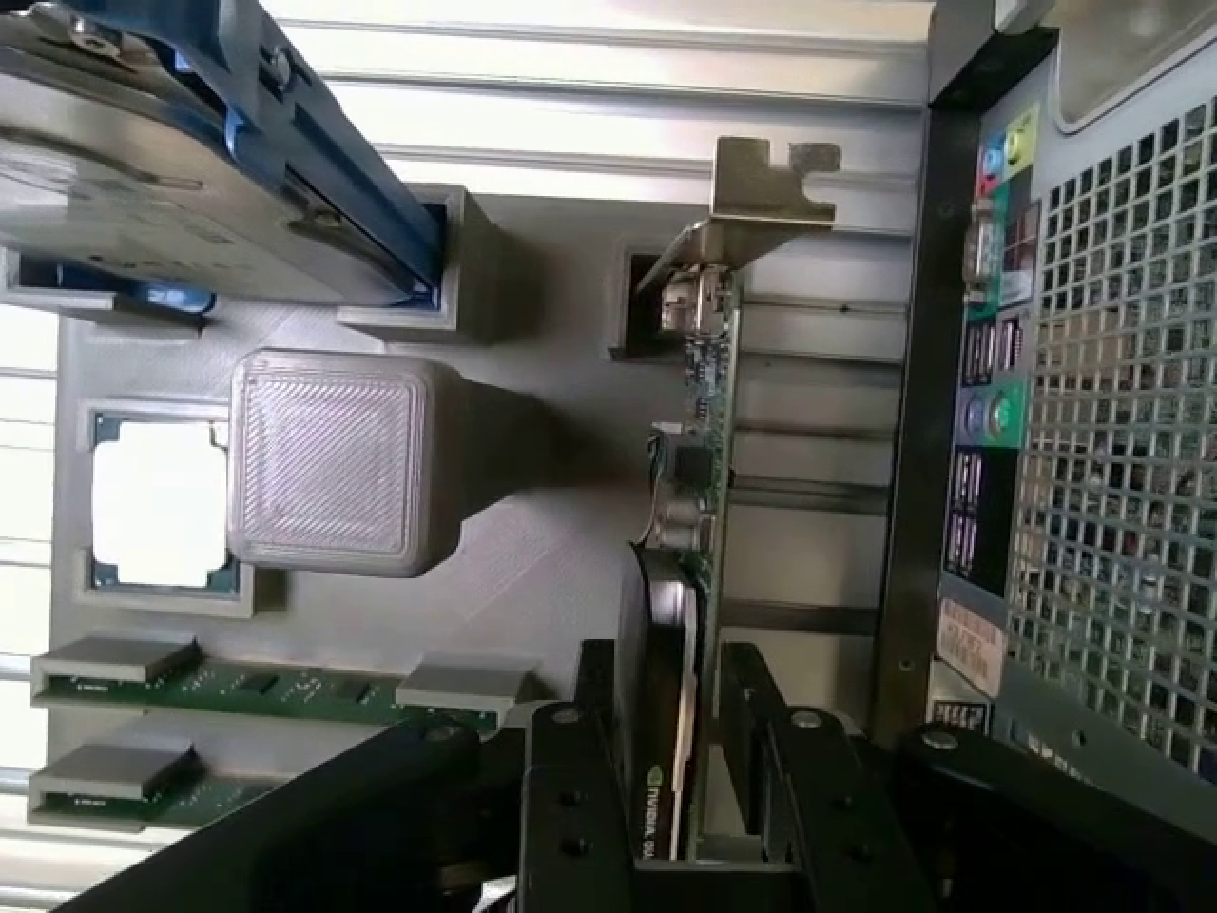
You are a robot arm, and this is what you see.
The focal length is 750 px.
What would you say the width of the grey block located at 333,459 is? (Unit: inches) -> 1.2 in
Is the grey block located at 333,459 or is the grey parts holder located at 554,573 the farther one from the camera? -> the grey parts holder
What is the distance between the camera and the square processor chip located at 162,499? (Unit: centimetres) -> 23.0 cm
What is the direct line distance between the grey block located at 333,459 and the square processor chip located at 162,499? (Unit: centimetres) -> 17.0 cm
